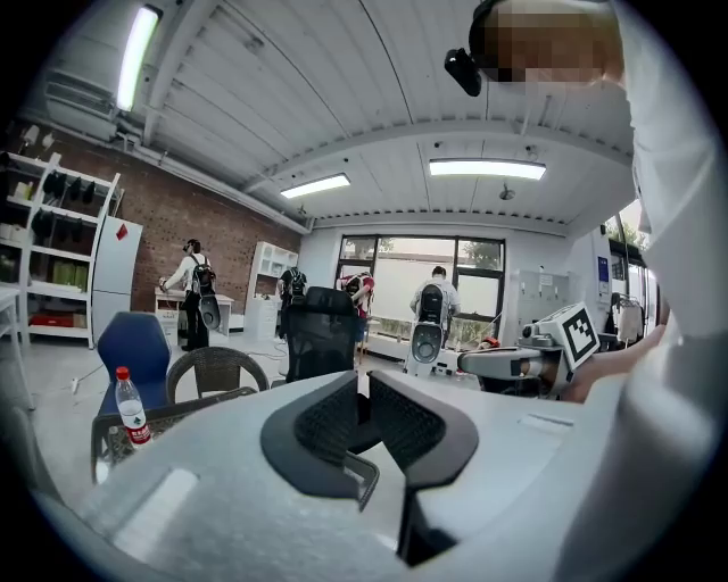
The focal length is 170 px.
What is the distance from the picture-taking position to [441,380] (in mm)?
2268

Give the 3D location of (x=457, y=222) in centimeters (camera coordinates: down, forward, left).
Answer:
(-118.5, 277.0, -175.3)

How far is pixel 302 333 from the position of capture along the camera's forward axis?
100.6 centimetres

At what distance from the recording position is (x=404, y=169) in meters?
2.052

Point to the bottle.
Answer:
(131, 408)

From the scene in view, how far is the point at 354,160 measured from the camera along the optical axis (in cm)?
201.7

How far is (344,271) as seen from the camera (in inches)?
160.59

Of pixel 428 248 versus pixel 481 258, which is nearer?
pixel 481 258

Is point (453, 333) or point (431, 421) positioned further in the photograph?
point (453, 333)

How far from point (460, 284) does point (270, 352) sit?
359.1 centimetres

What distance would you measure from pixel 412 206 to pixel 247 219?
327.6cm

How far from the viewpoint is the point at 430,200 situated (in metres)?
2.655

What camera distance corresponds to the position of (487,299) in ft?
8.916

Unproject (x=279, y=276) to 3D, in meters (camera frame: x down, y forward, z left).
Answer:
(-0.236, 3.729, 1.912)

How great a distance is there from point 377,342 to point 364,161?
3052 mm

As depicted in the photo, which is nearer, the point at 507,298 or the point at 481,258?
the point at 507,298

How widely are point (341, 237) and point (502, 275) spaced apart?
11.600 ft

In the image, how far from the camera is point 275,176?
2.237 meters
